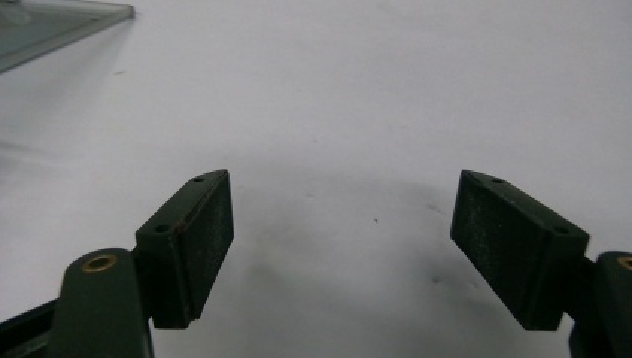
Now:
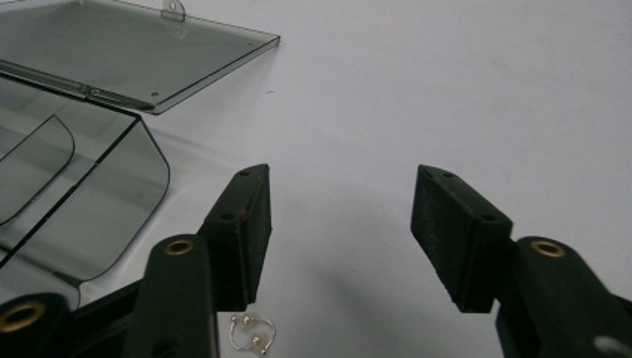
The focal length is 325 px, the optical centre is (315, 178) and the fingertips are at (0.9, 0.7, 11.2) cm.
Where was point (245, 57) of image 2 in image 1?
[77, 30]
